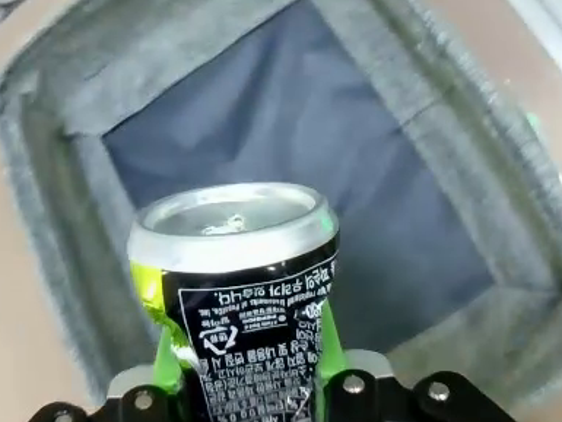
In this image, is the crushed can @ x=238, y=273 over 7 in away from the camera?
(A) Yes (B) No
(B)
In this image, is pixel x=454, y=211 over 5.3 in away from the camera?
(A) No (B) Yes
(B)
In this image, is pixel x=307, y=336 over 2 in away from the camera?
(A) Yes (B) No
(A)
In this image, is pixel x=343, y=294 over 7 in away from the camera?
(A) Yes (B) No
(A)
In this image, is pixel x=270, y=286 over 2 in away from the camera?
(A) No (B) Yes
(B)
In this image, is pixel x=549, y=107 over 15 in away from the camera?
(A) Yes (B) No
(B)
